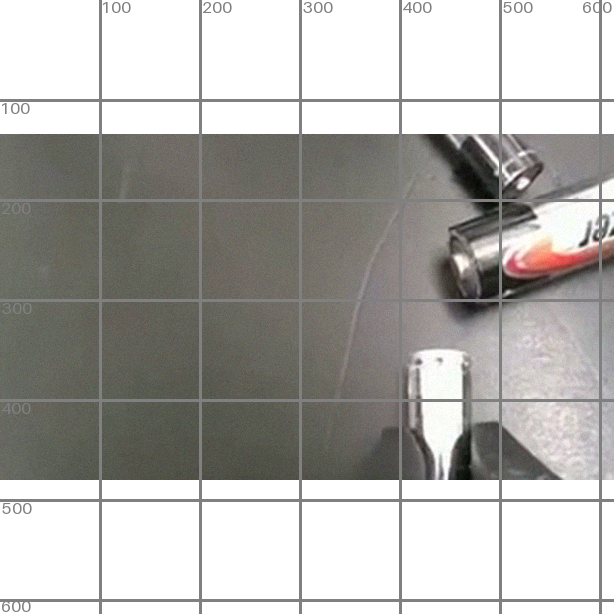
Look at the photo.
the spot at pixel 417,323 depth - 11.1 cm
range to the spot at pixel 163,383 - 11.0 cm
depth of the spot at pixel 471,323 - 11.0 cm
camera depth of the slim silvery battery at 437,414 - 10.1 cm
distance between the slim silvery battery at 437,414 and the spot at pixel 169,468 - 4.2 cm
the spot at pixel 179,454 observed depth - 10.6 cm
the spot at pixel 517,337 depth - 10.9 cm
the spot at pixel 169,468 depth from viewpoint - 10.6 cm
